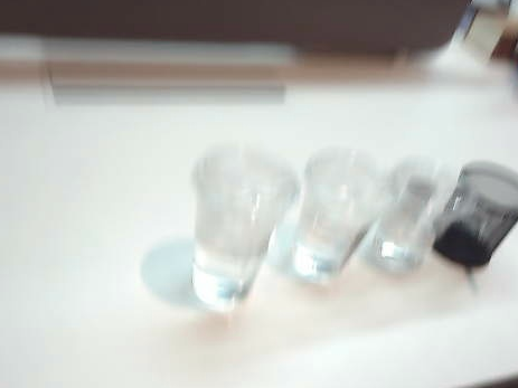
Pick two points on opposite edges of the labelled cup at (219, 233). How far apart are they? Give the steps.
True span ≈ 15.0 cm
Opposite edges: (194, 285), (261, 151)
Span in the image = √((261 - 194)² + (285 - 151)²) = 150 px
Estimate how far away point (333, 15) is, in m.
0.929
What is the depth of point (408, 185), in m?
0.549
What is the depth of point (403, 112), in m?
0.905
